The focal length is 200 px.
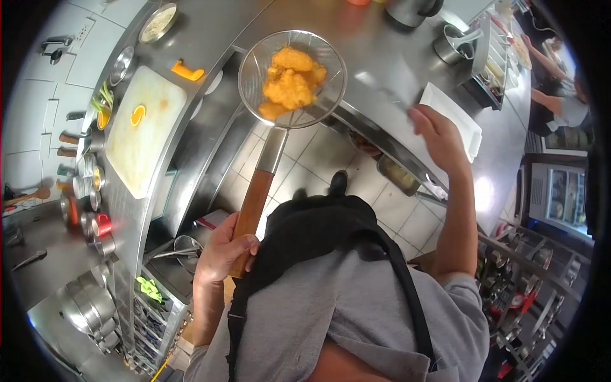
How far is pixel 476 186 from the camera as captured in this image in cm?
48.3

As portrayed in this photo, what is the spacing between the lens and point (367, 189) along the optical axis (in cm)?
128.3

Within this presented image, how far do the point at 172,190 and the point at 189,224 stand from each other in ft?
0.768

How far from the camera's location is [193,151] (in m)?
0.871

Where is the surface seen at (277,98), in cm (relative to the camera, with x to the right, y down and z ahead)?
(-5.1, -19.1, 37.4)

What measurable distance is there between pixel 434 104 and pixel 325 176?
93.5 centimetres

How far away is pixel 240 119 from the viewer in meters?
1.148

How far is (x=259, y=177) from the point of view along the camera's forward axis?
0.345 metres

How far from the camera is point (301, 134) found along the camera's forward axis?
1256 mm

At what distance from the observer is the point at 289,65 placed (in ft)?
1.120

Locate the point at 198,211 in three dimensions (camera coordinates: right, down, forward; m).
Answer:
(-0.654, 0.137, 1.121)

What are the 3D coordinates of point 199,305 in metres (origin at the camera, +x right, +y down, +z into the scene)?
(-0.185, 0.208, 0.273)

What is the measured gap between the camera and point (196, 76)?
42.5cm

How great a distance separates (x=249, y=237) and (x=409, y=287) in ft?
0.807

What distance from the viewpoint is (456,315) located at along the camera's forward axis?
5.36 inches
